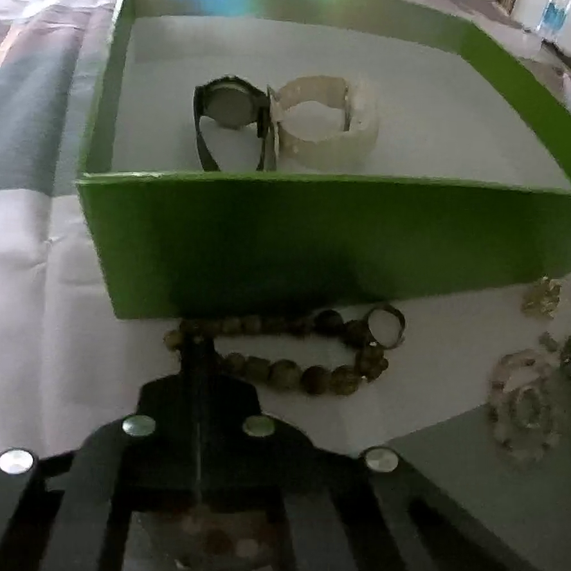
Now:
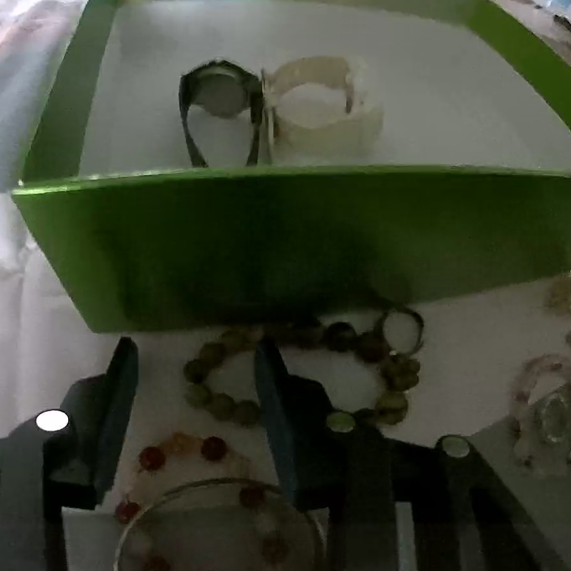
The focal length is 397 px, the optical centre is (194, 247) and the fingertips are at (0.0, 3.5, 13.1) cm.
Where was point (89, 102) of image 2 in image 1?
[116, 107]
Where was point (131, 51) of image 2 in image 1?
[145, 61]
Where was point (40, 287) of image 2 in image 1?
[63, 276]
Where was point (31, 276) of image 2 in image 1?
[54, 266]
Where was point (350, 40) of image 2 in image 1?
[349, 61]
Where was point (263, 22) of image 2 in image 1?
[269, 40]
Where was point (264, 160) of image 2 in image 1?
[269, 168]
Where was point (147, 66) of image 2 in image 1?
[160, 76]
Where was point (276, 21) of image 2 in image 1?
[281, 40]
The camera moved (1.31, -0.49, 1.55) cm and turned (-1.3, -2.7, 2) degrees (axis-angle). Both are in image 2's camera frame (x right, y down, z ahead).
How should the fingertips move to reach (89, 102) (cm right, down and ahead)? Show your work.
Same point in image 1: (116, 107)
Lens distortion: significant, but it mostly cancels in the depth
With the camera's turn undone = (116, 107) rotated by (1.3, 2.7, -2) degrees = (130, 101)
Shift in x = 130 - 89 = 41 px
Pixels from centre = 130 - 194 = -64 px
Depth = (focal length * move right - pixels from centre * move ahead) / shift = (397 * 1.31 - (-64) * 1.55) / 41 = (520.07 - (-99.2)) / 41 = 619.27 / 41 = 15.1 cm
Right of the camera ≈ -4.3 cm
Down from the camera ≈ -5.9 cm
Offset = (right, down, depth) - fingertips = (-4.3, -5.9, 15.1) - (0.0, 3.5, 13.1) = (-4.3, -9.4, 2.0) cm
Between the fingers? no
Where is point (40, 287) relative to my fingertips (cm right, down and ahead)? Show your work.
Same point in image 1: (63, 276)
Lens distortion: small
With the camera's turn undone = (63, 276) rotated by (1.3, 2.7, -2) degrees = (85, 271)
Shift in x = 85 - 40 = 45 px
Pixels from centre = 85 - 194 = -109 px
Depth = (focal length * move right - pixels from centre * move ahead) / shift = (397 * 1.31 - (-109) * 1.55) / 45 = (520.07 - (-168.95)) / 45 = 689.02 / 45 = 15.3 cm
Right of the camera ≈ -6.3 cm
Down from the camera ≈ 1.6 cm
Offset = (right, down, depth) - fingertips = (-6.3, 1.6, 15.3) - (0.0, 3.5, 13.1) = (-6.3, -1.9, 2.2) cm
Between the fingers? no
